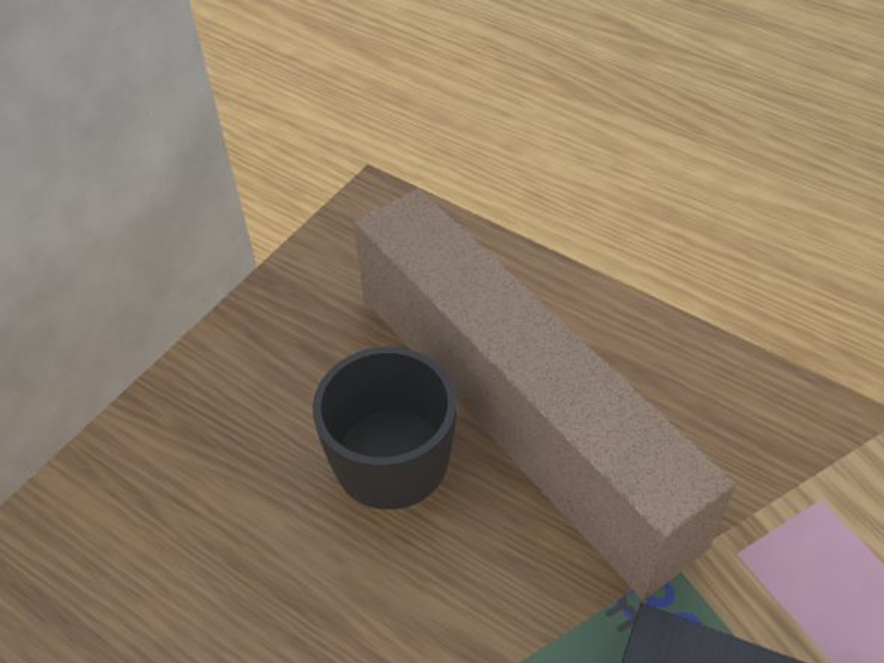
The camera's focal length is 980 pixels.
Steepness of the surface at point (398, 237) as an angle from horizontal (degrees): 0 degrees
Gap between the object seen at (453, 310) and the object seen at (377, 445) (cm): 1.3 centimeters
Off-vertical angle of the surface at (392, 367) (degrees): 3 degrees
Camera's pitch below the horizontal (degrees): 51 degrees
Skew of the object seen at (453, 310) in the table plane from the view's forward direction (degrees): 35 degrees
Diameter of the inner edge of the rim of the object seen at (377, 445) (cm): 5.2 centimeters
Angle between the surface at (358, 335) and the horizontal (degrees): 0 degrees
